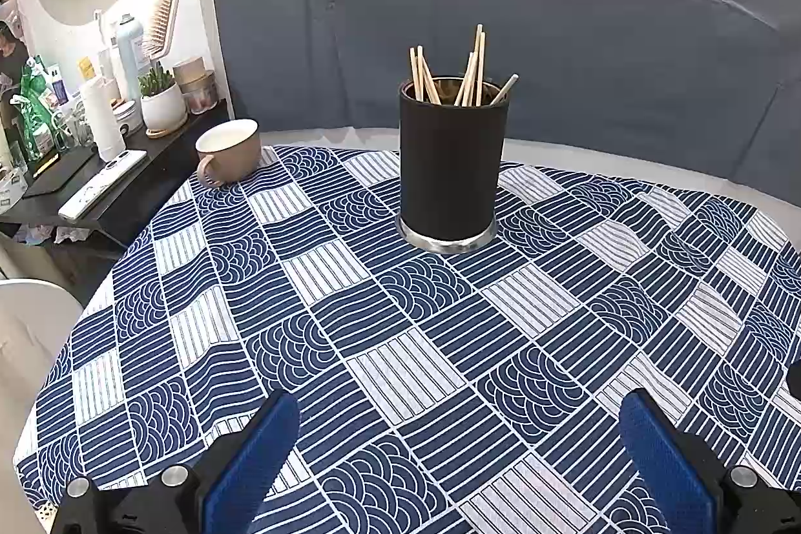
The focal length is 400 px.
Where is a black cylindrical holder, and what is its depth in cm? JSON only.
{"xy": [449, 144], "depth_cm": 34.4}
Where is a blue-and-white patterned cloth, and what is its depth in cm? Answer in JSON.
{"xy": [460, 392], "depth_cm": 31.6}
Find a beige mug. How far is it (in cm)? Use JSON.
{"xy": [230, 147], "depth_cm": 45.5}
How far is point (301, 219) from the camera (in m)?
0.455
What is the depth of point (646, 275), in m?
0.424
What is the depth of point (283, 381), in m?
0.308
